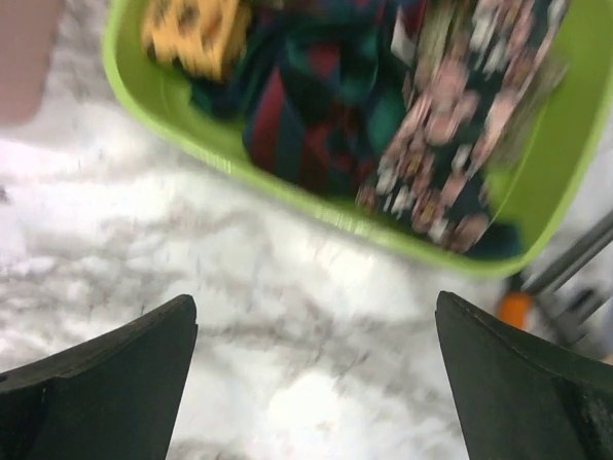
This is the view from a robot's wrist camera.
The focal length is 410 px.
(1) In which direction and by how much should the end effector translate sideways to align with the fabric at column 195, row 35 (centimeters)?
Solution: Left 8.8 cm.
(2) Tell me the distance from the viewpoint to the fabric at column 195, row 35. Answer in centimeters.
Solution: Roughly 28.1 cm.
